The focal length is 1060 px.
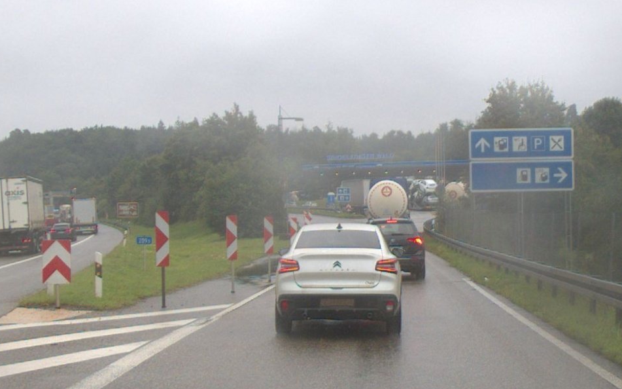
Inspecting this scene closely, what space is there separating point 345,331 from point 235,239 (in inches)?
460

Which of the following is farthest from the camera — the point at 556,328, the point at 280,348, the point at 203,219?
the point at 203,219

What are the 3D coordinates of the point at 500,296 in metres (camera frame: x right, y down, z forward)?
(4.00, 2.06, 22.13)

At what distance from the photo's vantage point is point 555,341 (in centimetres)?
1390

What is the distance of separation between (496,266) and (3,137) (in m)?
17.7

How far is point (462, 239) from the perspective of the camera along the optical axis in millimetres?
45420

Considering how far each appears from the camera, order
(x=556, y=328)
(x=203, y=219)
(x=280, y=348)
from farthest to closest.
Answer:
(x=203, y=219) > (x=556, y=328) > (x=280, y=348)

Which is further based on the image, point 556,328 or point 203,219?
point 203,219

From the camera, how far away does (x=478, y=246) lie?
37.0 meters

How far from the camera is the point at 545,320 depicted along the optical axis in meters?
16.9

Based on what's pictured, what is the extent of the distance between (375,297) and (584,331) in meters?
2.90

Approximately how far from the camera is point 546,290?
22942mm

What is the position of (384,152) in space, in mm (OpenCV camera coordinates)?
(3809, -2030, 54379)

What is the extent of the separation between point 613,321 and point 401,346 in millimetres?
4011

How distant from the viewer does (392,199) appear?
54213 mm

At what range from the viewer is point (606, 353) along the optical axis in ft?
41.1

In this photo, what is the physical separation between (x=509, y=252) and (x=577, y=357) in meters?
18.9

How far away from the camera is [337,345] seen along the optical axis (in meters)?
13.5

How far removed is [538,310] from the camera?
18976 mm

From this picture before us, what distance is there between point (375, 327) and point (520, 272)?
14052 millimetres

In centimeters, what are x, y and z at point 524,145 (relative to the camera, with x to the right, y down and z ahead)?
(924, -203, 4531)

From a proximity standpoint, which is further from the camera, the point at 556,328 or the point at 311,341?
the point at 556,328
